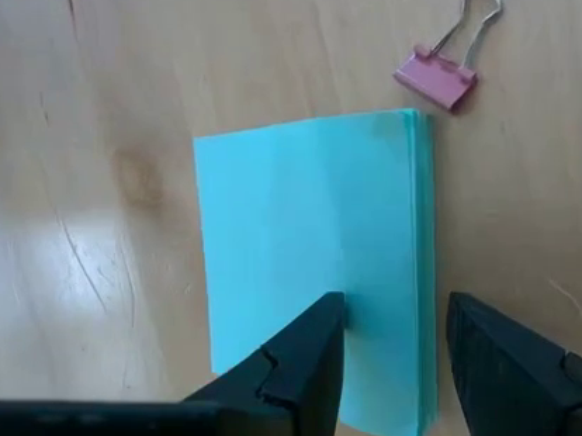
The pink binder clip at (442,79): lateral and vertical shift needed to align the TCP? Right by 1.2 cm, up by 5.4 cm
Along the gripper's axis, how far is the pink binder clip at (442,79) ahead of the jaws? 1.1 cm
